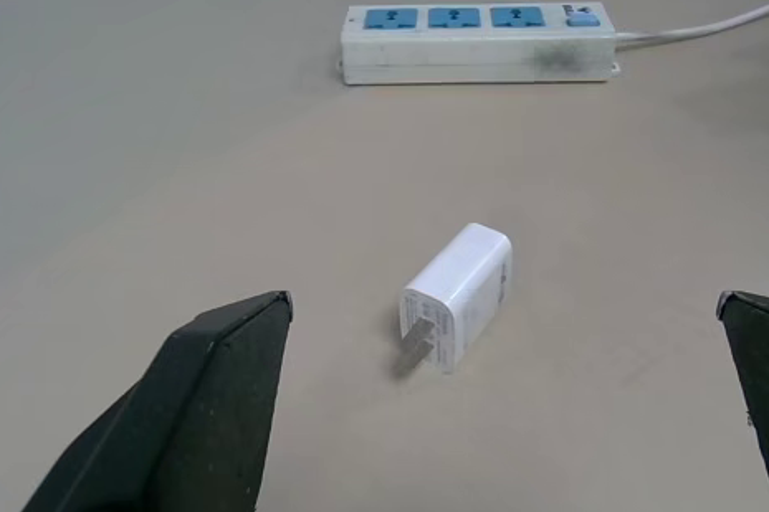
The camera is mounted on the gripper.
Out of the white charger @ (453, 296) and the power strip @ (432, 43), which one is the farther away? The power strip is further away.
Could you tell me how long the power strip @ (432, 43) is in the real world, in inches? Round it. around 7 inches
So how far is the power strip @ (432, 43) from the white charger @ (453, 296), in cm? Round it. Close to 22 centimeters.
